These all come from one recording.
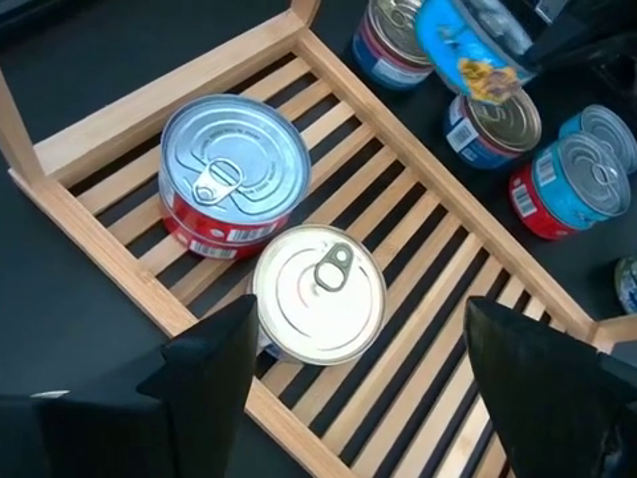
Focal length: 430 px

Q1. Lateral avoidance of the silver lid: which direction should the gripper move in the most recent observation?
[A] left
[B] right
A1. A

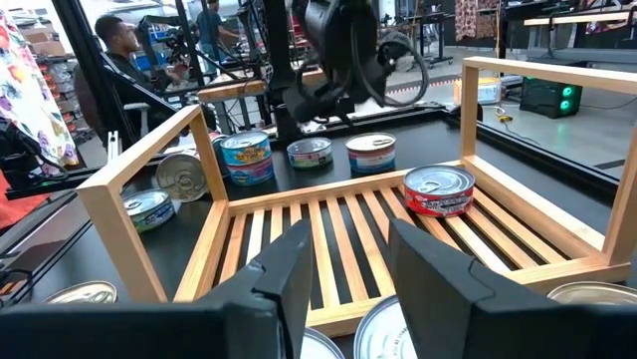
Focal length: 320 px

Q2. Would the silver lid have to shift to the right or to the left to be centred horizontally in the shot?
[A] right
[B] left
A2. B

